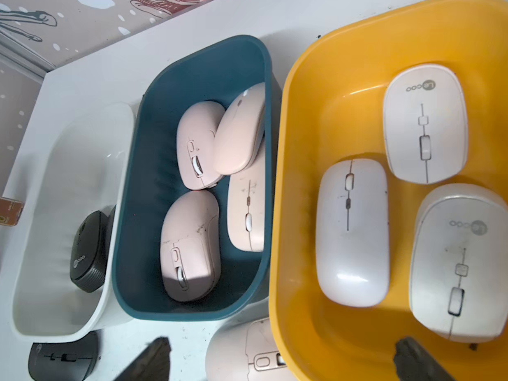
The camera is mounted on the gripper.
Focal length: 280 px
1. The blue bin at (x=197, y=56) sideways from the fingers: how far? Use a full sentence.
To line the gripper up with the blue bin at (x=197, y=56), it needs to move 93 millimetres to the left.
2. How far in front of the tool tip does the blue bin at (x=197, y=56) sit along the gripper's pointing direction, ignoring sideways offset? Use a full sentence.
The approach-axis offset between the TCP and the blue bin at (x=197, y=56) is 260 millimetres.
3. How much farther forward along the tool axis is the yellow bin at (x=424, y=18) than the fingertips? Use a full sentence.
Moving straight along its axis, the tool tip reaches the level of the yellow bin at (x=424, y=18) after 173 millimetres.
4. The yellow bin at (x=424, y=18) is the target. How far do I shift sideways and vertically to align? Use a full sentence.
Getting the TCP in line with the yellow bin at (x=424, y=18) takes 102 millimetres to the right and 104 millimetres up.
5. Quick one: in the hand's frame, is the blue bin at (x=197, y=56) up or down from the tool line, and how far? Use a full sentence.
To bring the jaws onto the blue bin at (x=197, y=56) vertically in the wrist view, the gripper should travel 78 millimetres up.
